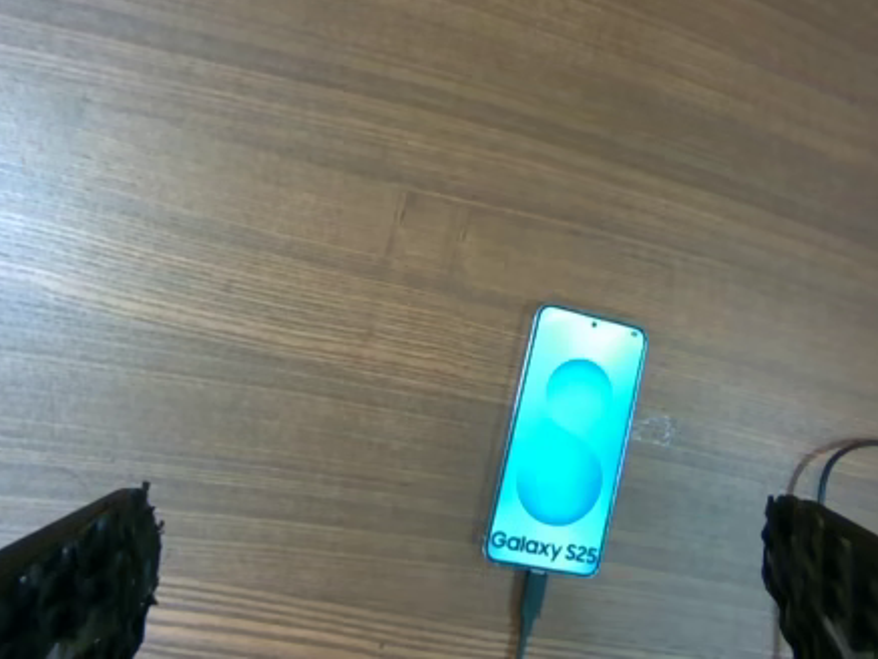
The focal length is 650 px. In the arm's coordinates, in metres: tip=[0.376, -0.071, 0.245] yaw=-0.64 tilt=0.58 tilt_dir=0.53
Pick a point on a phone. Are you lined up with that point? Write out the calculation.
Phone: pixel (585, 350)
Spot straight below the gripper: (348, 395)
Gap right in the picture ~ 0.133 m
Gap up in the picture ~ 0.026 m
Picture right, in the arm's axes = (cos(yaw), sin(yaw)) = (cos(-0.64), sin(-0.64)) = (0.802, -0.597)
Picture up, in the arm's axes = (-sin(yaw), cos(yaw)) = (0.597, 0.802)
Move = gap right * picture right + gap up * picture up = 0.133 * (0.802, -0.597) + 0.026 * (0.597, 0.802) = (0.122, -0.059) m
Goal = tip + move = (0.376, -0.071) + (0.122, -0.059) = (0.498, -0.130) m
Distance to move = sqrt(0.122**2 + (-0.059)**2) = 0.136 m
Lined up (within 0.02 m)? 0.136 >= 0.02, so no
